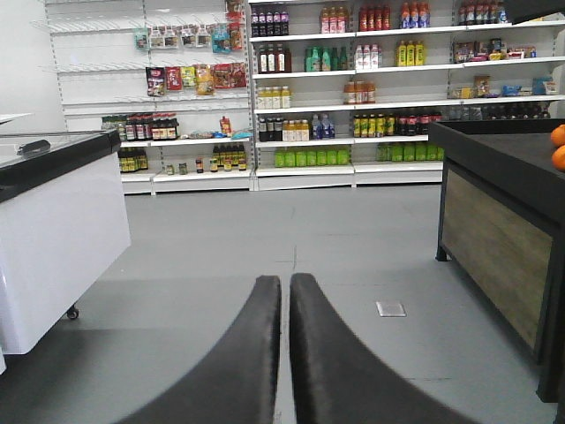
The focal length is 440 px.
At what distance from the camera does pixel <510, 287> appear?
156.1 centimetres

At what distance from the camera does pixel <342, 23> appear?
364.8 centimetres

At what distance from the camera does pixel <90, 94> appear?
412.2 centimetres

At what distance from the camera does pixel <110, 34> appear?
394.9 centimetres

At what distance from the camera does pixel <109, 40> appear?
396.6 centimetres

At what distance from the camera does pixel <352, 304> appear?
197.9 centimetres

